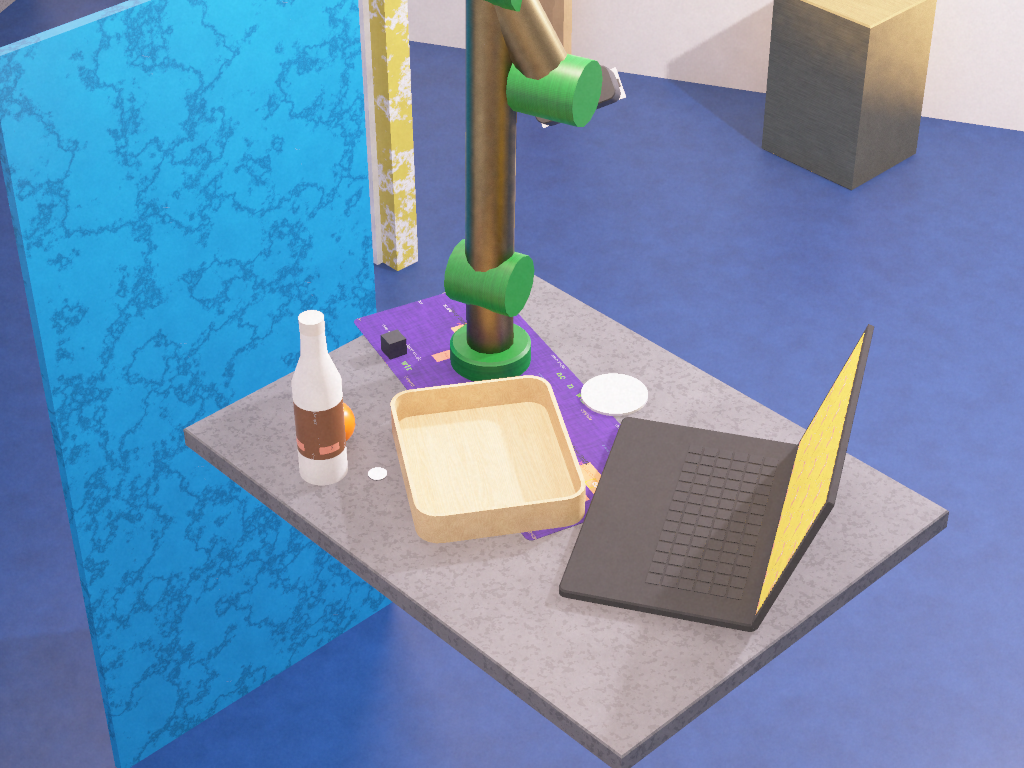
how far between the spot at pixel (331, 479) and the bottle at (318, 406)
(Unit: m) Number only.
Answer:
0.12
how far between the spot at pixel (257, 376) and the cube at (393, 344)
(Unit: m) Number only.
Answer:
0.49
how far between the tray at (486, 459) and the laptop at (711, 513)
(Unit: m) Number only.
Answer:
0.30
how far between the spot at pixel (344, 381) and the spot at pixel (663, 514)
(Unit: m) Number only.
Answer:
0.49
how far between the spot at pixel (765, 589) and the spot at pixel (997, 266)
(Unit: m) Number only.
Answer:
2.43
what depth is the tray at (486, 459) at
(Unit: m) Number only.
Answer:
2.40
